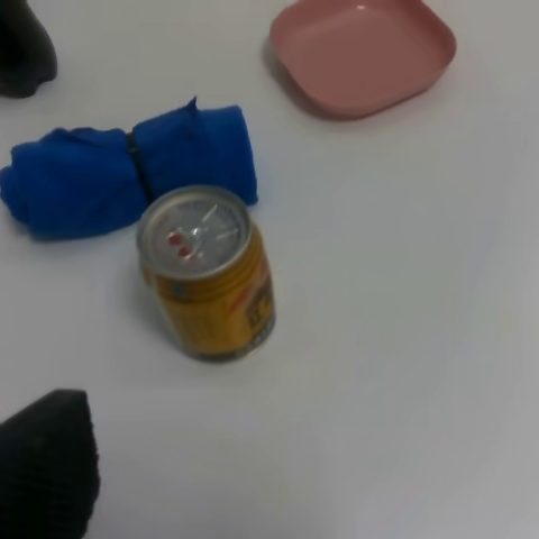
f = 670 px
More than 3.1 centimetres wide: is that true of the can at (208, 274)?
Options: Yes | No
Answer: Yes
Roughly how long would you say the can at (208, 274) is?
Options: 2.9 centimetres | 10.5 centimetres | 5.5 centimetres | 1.5 centimetres
Answer: 10.5 centimetres
